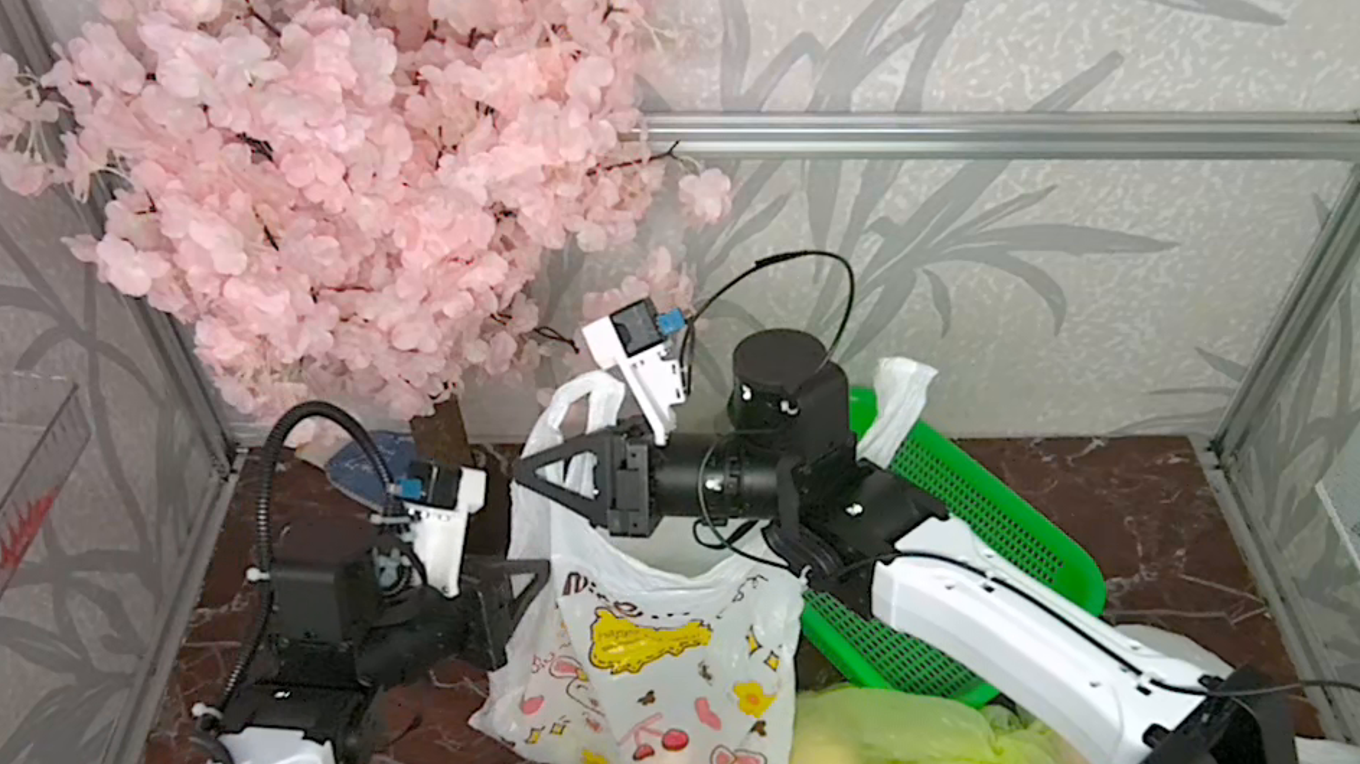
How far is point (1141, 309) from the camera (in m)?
1.14
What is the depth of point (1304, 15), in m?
0.90
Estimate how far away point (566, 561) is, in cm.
76.4
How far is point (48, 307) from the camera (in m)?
0.96
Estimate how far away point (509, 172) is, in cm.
74.3
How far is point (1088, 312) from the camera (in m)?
1.15
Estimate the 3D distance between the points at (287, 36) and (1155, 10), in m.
0.72
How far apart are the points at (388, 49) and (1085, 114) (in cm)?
64.4
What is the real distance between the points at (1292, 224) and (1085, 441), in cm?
30.5
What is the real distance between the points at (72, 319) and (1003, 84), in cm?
88.3
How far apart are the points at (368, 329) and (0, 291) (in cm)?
33.9
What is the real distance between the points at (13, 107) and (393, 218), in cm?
24.8
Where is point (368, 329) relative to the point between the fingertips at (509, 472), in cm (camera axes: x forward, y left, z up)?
9.8, 12.5, 11.6
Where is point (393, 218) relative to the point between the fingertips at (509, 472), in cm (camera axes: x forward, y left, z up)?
6.2, 9.6, 19.1
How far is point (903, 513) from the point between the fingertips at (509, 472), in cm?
26.6
